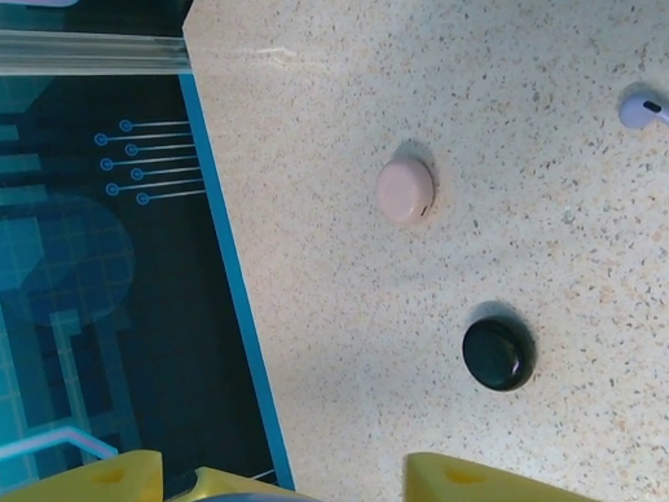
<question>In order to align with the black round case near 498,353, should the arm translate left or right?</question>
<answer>right</answer>
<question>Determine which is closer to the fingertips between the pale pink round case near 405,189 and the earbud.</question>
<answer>the earbud</answer>
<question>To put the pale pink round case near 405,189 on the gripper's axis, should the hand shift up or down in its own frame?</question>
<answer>down</answer>
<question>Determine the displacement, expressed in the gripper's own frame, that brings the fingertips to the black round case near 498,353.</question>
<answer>right 13.6 centimetres, down 10.7 centimetres and forward 20.0 centimetres</answer>
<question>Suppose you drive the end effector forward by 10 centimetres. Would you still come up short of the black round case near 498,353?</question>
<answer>yes</answer>
